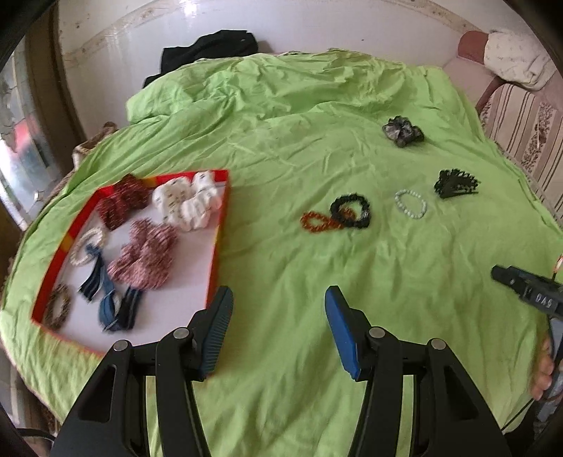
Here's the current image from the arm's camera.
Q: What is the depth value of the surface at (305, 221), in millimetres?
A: 259 millimetres
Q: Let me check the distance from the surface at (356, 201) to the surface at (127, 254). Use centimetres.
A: 28.4 centimetres
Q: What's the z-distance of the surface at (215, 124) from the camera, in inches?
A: 18.4 inches
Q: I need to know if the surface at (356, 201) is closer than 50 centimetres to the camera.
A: Yes
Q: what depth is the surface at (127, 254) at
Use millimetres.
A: 189 millimetres
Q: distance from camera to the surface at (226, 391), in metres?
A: 0.137 metres
